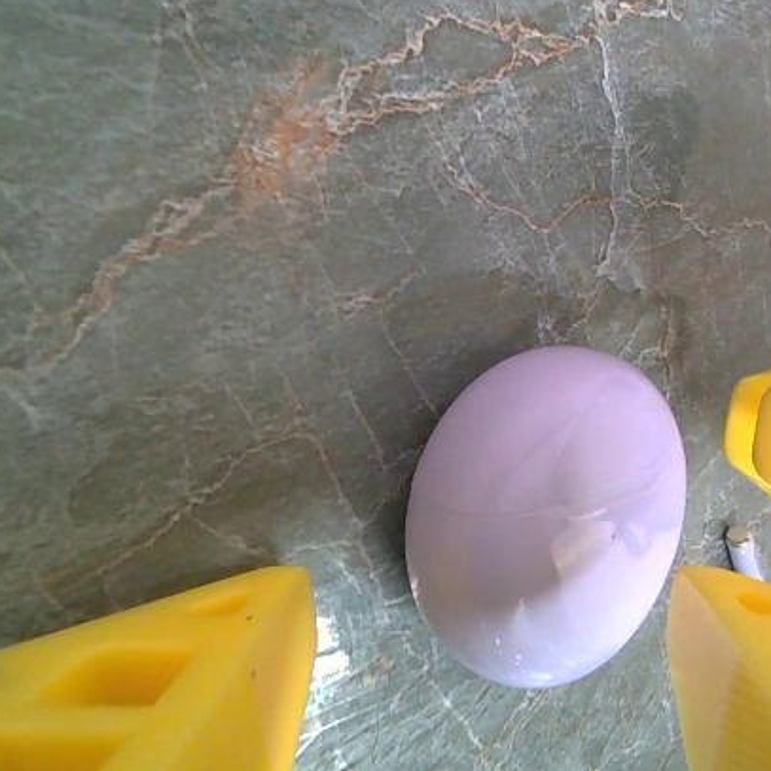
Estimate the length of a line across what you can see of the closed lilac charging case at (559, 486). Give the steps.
True span ≈ 4.8 cm
Endpoints: (469, 667), (622, 361)
Apparent span = √((622 - 469)² + (667 - 361)²) = 342 px
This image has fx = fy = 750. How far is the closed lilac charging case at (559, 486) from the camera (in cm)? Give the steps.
Depth = focal length · true span / apparent span = 750 · 4.8 / 342 = 10.5 cm
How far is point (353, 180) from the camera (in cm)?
9.6
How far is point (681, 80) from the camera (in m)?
0.14
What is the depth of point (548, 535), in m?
0.10
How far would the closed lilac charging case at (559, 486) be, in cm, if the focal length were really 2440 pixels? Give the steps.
Depth = focal length · true span / apparent span = 2440 · 4.8 / 342 = 34.2 cm
